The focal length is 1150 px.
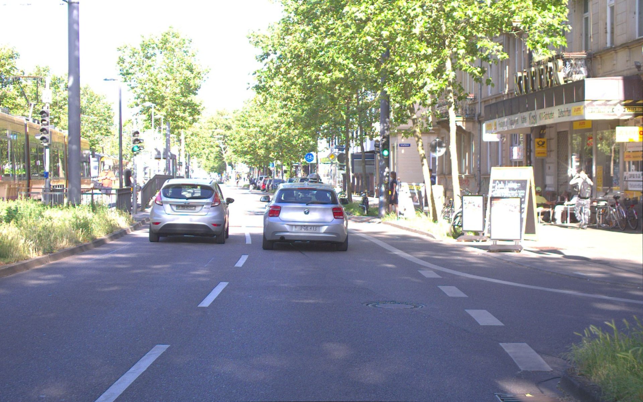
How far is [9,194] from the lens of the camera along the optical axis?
3449 centimetres

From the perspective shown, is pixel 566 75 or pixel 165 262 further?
pixel 566 75

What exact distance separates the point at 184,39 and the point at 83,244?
174ft

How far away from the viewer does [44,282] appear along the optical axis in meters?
15.8

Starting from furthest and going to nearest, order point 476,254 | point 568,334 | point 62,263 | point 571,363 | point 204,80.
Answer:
point 204,80 > point 476,254 > point 62,263 > point 568,334 > point 571,363

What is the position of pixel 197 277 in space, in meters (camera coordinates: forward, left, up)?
(17.13, 1.83, -1.19)

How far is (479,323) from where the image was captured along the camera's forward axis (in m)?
12.3

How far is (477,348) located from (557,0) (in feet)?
78.5

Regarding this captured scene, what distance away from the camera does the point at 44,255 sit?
18.7 meters

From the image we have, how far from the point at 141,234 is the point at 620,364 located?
2215 centimetres

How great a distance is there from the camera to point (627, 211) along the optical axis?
33194mm

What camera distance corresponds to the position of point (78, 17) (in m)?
30.2

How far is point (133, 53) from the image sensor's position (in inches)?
2817

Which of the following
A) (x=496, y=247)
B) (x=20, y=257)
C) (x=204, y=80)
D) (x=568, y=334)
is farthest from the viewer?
(x=204, y=80)

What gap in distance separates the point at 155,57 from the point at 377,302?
59.9 m

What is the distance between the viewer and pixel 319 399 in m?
8.05

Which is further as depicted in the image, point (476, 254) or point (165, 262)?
point (476, 254)

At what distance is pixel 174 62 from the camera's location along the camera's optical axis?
71.5m

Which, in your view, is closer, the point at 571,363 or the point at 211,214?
the point at 571,363

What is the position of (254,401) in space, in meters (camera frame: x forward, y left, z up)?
(7.92, 0.45, -1.41)

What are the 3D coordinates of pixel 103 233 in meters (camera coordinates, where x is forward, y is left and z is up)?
(23.90, 4.49, -0.75)

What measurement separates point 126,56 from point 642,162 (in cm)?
4421

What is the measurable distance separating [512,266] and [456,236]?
8832mm
